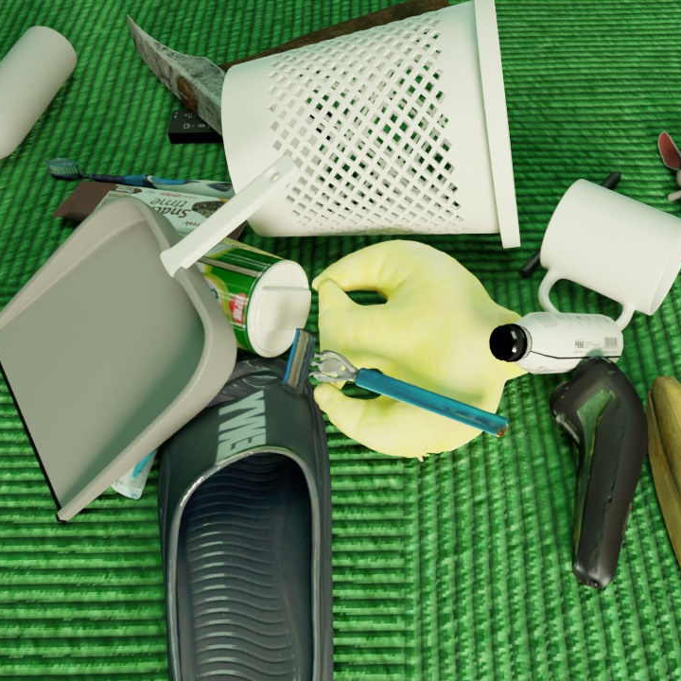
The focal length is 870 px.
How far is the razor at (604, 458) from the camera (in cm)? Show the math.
Edge pixels: (582, 361), (613, 579)
Physical span across the line of sight ≈ 14.0 cm
Span in pixels = √((613 - 582)² + (579 - 361)²) = 220 px
Distance = focal length × physical span / span in pixels = 870 × 14.0 / 220 = 55.4 cm
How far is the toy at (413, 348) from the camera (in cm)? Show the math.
Edge pixels: (421, 243), (421, 461)
Physical span across the line of sight ≈ 15.1 cm
Span in pixels = 461 - 243 = 218 px
Distance = focal length × physical span / span in pixels = 870 × 15.1 / 218 = 60.3 cm
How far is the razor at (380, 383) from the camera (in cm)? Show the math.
Edge pixels: (292, 345), (501, 437)
Physical span across the line of sight ≈ 14.4 cm
Span in pixels = √((501 - 292)² + (437 - 345)²) = 228 px
Distance = focal length × physical span / span in pixels = 870 × 14.4 / 228 = 54.9 cm
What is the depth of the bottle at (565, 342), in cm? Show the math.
Edge pixels: (489, 342), (623, 343)
Physical span across the line of sight ≈ 9.0 cm
Span in pixels = √((623 - 489)² + (343 - 342)²) = 134 px
Distance = focal length × physical span / span in pixels = 870 × 9.0 / 134 = 58.4 cm
